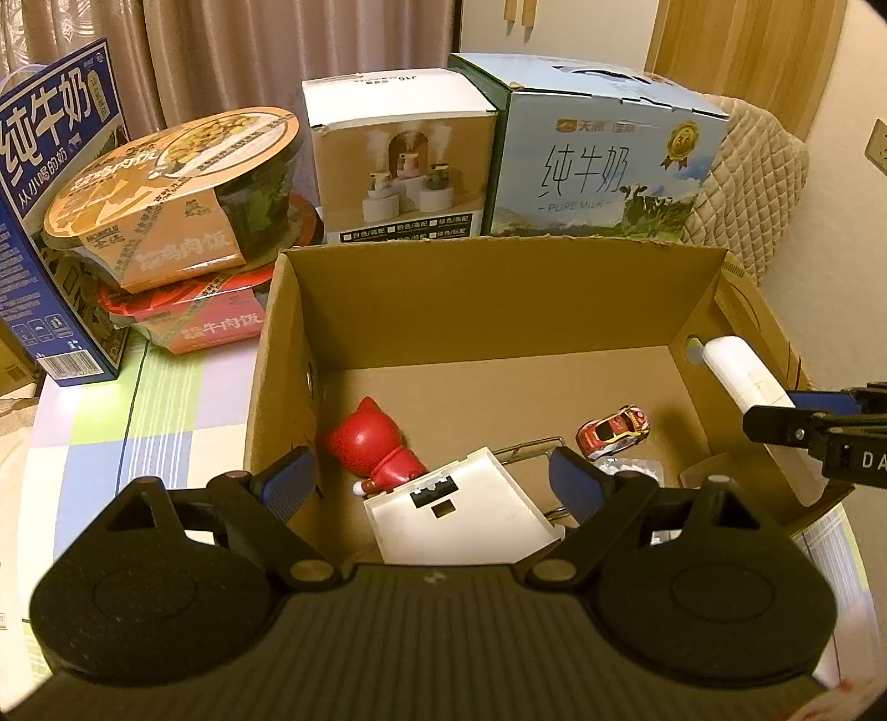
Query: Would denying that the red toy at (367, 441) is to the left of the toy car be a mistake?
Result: yes
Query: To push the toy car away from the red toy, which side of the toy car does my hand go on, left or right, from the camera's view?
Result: left
